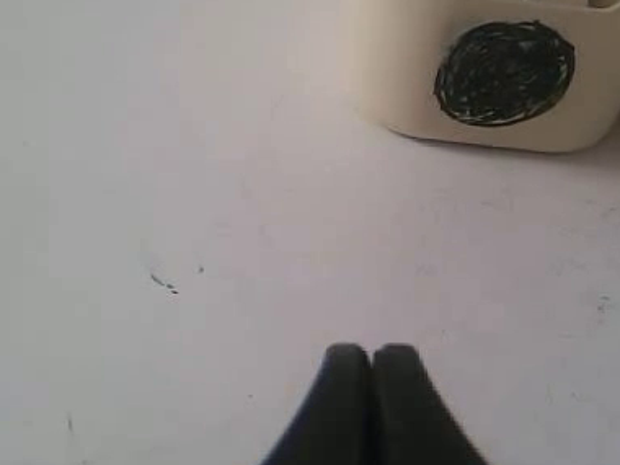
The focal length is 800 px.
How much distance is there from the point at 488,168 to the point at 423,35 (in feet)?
0.276

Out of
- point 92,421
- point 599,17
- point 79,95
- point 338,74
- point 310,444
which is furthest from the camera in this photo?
point 338,74

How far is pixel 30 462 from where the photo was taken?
25.3 centimetres

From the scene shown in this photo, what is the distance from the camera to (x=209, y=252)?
0.333 m

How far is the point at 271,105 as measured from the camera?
428 millimetres

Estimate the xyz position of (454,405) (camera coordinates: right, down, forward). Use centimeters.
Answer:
(5.2, 6.2, 29.1)

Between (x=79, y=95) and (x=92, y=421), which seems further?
(x=79, y=95)

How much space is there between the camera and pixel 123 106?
40.6cm

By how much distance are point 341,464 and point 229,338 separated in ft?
0.717

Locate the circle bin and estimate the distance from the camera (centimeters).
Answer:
(403,15), 36.4 centimeters

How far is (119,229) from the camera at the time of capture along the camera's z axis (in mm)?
337

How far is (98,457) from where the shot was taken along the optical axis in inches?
10.13

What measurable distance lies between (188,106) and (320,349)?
0.556 feet

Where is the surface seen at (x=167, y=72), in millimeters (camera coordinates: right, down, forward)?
(-77, -87, 437)

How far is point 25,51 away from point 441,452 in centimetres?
40.0

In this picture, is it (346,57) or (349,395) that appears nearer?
(349,395)

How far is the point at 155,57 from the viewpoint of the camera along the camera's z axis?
447 millimetres

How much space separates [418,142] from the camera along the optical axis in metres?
0.421
